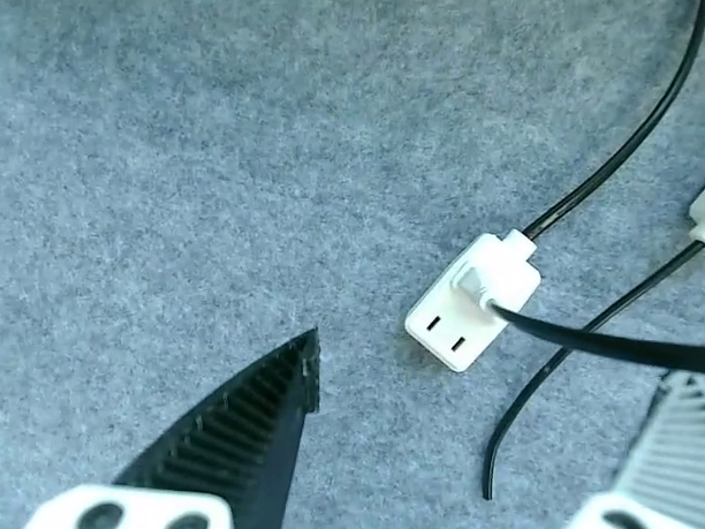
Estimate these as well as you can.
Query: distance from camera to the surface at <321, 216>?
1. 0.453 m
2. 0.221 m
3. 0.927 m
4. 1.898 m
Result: 2
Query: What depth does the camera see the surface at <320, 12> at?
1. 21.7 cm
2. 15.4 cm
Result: 1
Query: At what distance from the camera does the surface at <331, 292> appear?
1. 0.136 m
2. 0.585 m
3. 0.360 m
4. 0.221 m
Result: 4
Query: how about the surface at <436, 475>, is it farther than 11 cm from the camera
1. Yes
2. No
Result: 1
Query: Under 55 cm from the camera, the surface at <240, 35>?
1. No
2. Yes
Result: 2
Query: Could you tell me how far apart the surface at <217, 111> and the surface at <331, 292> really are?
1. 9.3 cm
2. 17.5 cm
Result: 1
